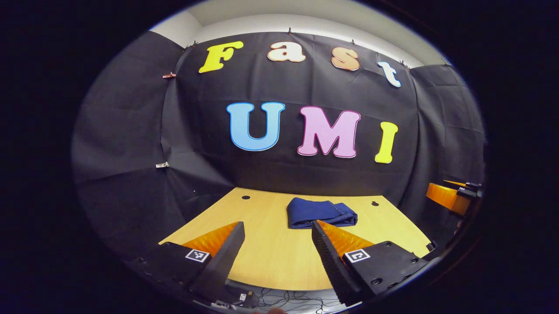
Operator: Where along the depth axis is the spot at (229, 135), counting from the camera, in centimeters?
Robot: 79.6 centimeters.
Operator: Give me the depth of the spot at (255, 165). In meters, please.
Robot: 0.848 meters.
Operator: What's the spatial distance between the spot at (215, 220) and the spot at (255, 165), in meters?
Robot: 0.441 meters.
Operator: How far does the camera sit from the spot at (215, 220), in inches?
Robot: 22.2 inches.
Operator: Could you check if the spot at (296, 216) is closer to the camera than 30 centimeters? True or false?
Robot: False.
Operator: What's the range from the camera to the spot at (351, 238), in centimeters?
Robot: 9.5 centimeters.
